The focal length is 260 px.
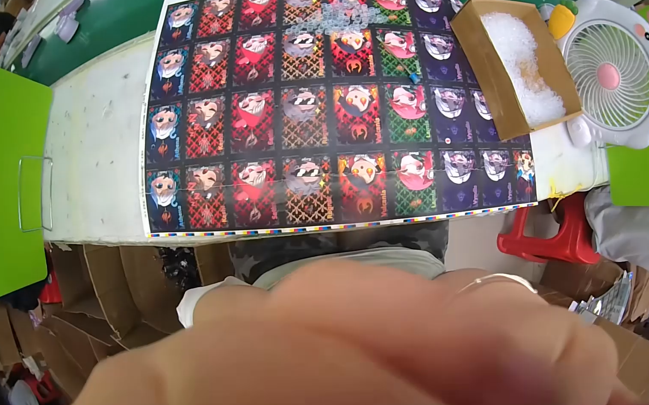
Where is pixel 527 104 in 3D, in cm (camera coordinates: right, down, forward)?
(28.5, -13.7, 27.0)

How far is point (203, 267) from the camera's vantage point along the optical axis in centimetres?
48.8

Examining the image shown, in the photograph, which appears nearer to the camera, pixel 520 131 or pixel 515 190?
pixel 520 131

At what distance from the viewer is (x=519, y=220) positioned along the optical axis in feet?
2.973

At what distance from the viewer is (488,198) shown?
1.039 feet

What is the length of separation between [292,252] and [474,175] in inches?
12.34

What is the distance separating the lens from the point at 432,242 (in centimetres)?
45.0

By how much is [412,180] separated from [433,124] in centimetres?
8.3

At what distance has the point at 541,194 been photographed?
0.312 meters

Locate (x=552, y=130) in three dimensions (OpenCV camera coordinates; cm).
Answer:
(38.3, -11.8, 30.7)

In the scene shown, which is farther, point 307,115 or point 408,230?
point 408,230

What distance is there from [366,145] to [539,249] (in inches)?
40.01

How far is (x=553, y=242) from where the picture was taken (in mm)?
730

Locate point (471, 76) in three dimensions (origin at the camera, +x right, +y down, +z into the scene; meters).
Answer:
(0.214, -0.184, 0.310)

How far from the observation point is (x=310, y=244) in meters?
0.459

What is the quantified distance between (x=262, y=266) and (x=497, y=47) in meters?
0.518

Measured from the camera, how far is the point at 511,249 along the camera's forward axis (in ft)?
3.183

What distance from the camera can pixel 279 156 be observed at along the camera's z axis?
0.313m

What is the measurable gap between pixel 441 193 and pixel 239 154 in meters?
0.261

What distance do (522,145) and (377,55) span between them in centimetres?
26.0
